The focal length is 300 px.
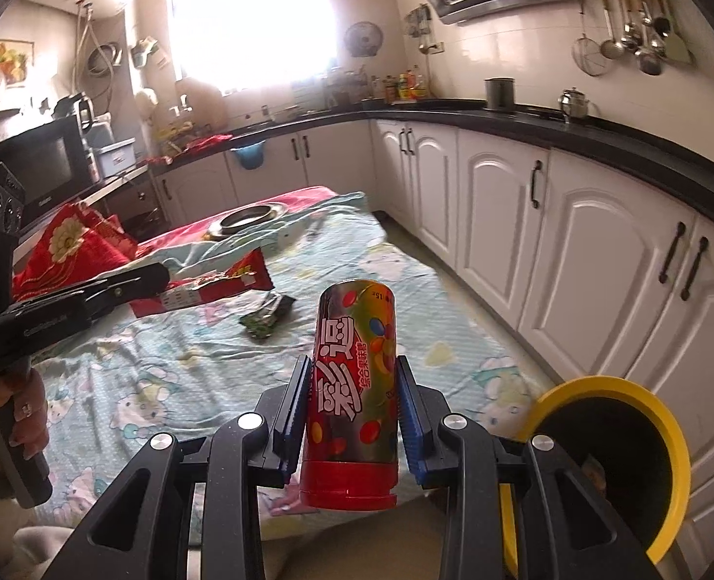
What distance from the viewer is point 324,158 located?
5.166ft

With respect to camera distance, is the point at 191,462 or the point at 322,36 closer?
the point at 191,462

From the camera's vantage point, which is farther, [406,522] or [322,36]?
[322,36]

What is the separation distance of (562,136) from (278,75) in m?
1.953

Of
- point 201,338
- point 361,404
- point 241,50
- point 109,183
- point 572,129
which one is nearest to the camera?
point 361,404

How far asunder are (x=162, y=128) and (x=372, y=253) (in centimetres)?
200.4

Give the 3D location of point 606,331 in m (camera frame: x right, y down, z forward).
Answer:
(0.594, 0.098, 0.521)

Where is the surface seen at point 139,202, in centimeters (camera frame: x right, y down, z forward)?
(-122.7, -49.8, 130.6)

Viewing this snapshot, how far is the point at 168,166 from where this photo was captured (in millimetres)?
1306

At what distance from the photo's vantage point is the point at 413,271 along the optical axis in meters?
0.415

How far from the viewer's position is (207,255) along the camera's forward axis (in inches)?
20.44

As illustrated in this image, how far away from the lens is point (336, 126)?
1.500 meters

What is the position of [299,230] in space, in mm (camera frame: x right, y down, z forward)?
(-110, -114, 558)

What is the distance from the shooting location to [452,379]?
26.8 centimetres

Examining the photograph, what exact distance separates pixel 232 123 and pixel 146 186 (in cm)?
83.7

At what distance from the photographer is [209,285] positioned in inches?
6.78

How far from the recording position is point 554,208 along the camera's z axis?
60.1 centimetres

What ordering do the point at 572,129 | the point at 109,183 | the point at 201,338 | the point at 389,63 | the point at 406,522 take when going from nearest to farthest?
the point at 406,522, the point at 201,338, the point at 572,129, the point at 109,183, the point at 389,63

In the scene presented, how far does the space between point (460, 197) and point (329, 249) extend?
71.5cm

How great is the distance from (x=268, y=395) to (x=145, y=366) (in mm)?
332

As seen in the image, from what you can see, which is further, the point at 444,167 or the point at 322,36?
the point at 322,36

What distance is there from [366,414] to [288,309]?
299mm

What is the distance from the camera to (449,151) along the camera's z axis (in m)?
0.965
